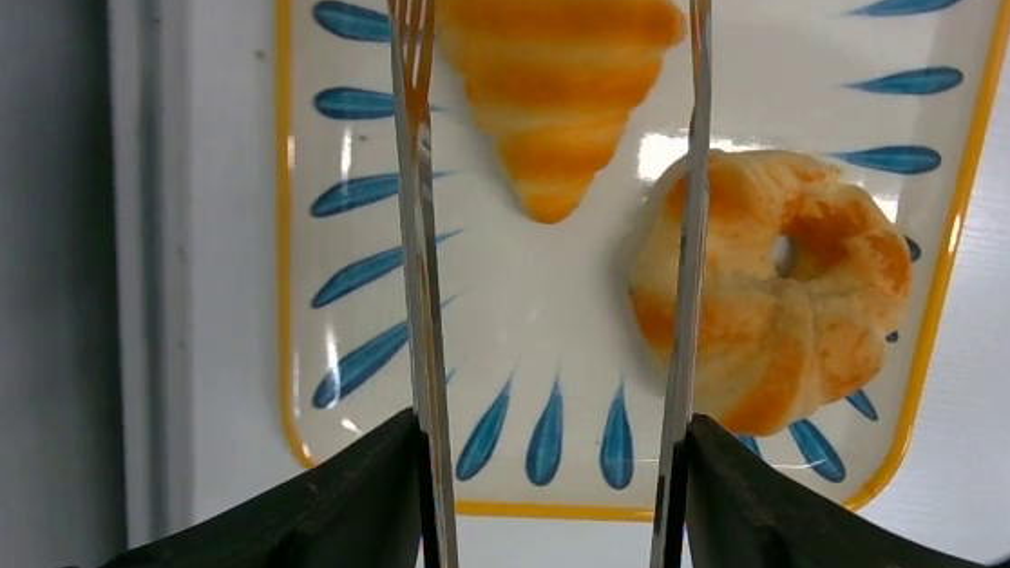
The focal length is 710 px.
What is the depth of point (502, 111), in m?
0.241
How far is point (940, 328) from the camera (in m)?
0.313
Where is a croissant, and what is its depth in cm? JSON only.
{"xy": [556, 20], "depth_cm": 23.4}
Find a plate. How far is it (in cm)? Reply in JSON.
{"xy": [862, 22], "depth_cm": 26.9}
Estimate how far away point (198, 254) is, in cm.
26.7
